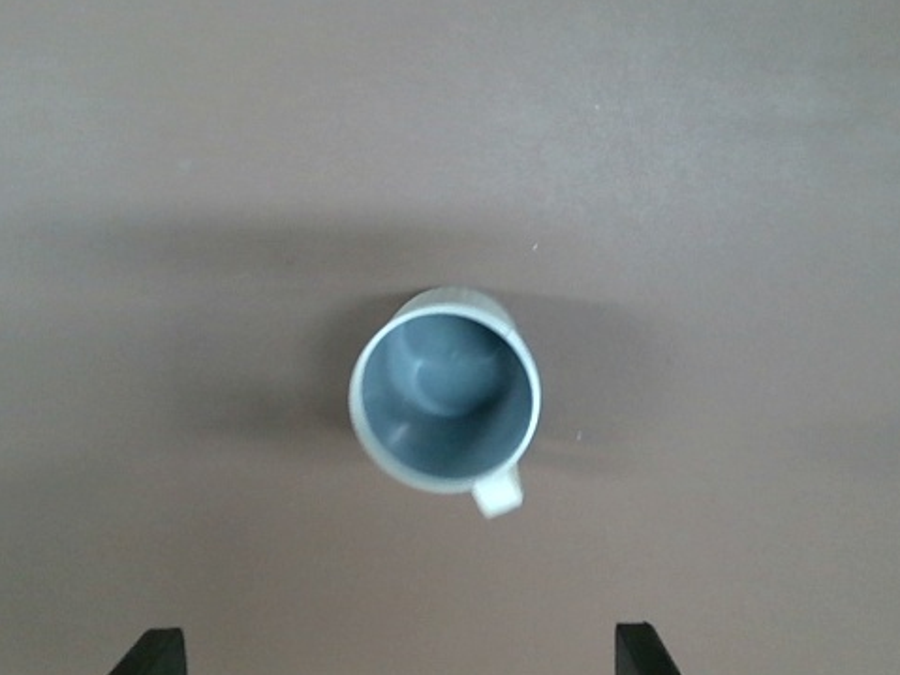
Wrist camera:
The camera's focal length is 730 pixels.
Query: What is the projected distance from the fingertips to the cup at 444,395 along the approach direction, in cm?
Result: Approximately 24.4 centimetres.
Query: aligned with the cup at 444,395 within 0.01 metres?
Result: No
